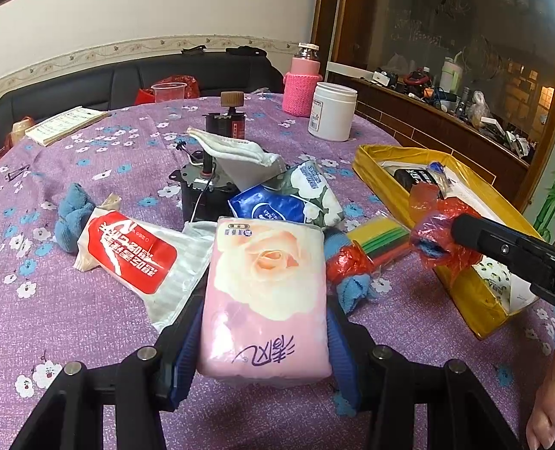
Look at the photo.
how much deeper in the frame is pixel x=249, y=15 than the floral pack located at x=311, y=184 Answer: About 1163 mm.
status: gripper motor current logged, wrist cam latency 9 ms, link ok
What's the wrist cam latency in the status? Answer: 9 ms
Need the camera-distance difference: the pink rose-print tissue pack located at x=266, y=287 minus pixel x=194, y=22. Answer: About -1129 mm.
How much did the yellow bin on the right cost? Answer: I can't tell its price from the photo.
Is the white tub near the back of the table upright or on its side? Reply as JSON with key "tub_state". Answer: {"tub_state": "upright"}
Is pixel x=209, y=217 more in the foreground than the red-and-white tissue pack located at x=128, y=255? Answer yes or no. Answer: No.
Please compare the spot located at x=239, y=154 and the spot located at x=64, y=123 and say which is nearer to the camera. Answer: The spot located at x=239, y=154.
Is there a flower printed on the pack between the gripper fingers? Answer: Yes, it has a rose printed on it.
